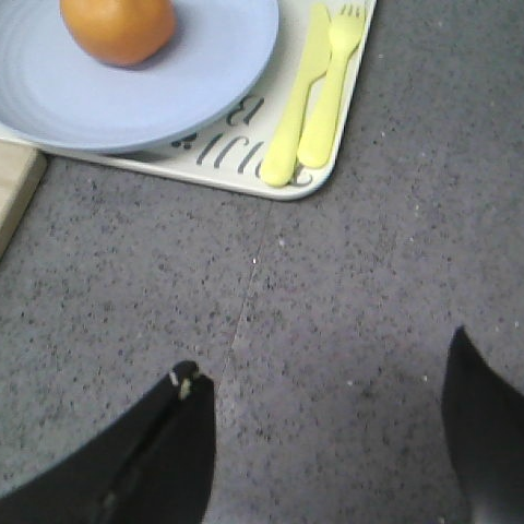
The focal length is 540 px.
Measuring the orange near (119, 32)'s sideways offset from the gripper along the camera's right-to-left axis, is it negative or positive?
[A] negative [B] positive
[B]
If the plate near (63, 100) were pushed directly toward the centre of the photo, which way would it move in the image, left or right?
[A] left [B] right
[B]
